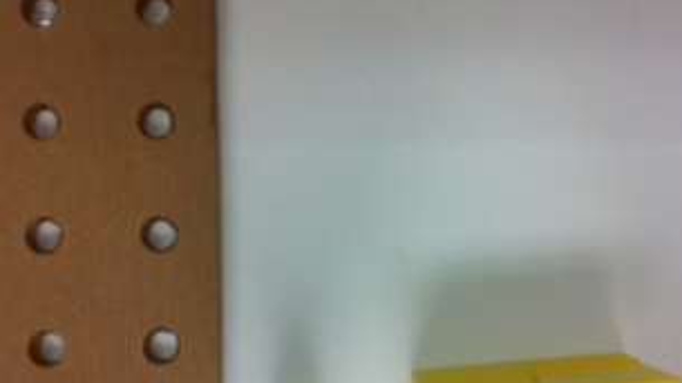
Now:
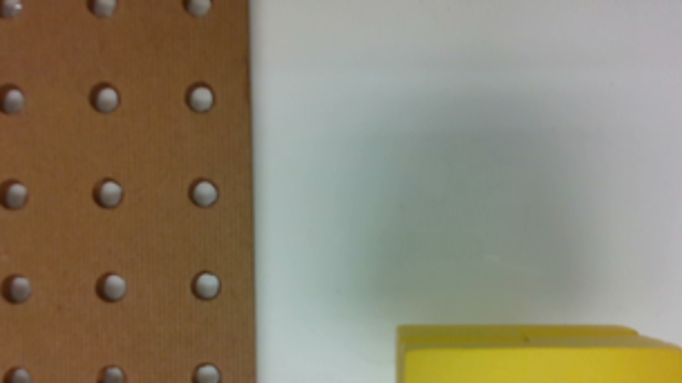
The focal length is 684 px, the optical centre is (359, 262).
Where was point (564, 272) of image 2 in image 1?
[592, 328]
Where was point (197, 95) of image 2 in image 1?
[153, 118]
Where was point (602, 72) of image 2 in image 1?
[635, 92]
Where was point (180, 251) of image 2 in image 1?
[130, 305]
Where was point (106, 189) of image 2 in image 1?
[42, 230]
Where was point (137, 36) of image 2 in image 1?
[81, 49]
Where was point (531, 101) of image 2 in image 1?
[550, 126]
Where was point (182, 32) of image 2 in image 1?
[134, 43]
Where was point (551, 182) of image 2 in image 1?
[575, 222]
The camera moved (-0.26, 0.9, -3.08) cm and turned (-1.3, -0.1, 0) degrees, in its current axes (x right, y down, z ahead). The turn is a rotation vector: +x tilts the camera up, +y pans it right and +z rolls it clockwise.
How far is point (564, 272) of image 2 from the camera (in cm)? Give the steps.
Same point in image 1: (592, 328)
Lens distortion: small
With the camera's turn undone = (592, 328) rotated by (1.3, 0.1, 0) degrees = (593, 312)
Disparity in y = 312 − 272 = 40 px
Pixels from centre = 312 − 262 = 50 px
Depth = (focal length × move down − pixels from centre × move ahead) / disparity = (684 × 0.9 − 50 × (-3.08)) / 40 = (615.6 − (-154)) / 40 = 769.6 / 40 = 19.2 cm
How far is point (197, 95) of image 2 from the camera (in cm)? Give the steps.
Same point in image 1: (153, 118)
Lens distortion: small
With the camera's turn undone = (153, 118) rotated by (1.3, 0.1, 0) degrees = (153, 102)
Disparity in x = 153 − 197 = -44 px
Pixels from centre = 153 − 359 = -206 px
Depth = (focal length × move right − pixels from centre × move ahead) / disparity = (684 × (-0.26) − (-206) × (-3.08)) / (-44) = (-177.84 − 634.48) / (-44) = -812.32 / (-44) = 18.5 cm
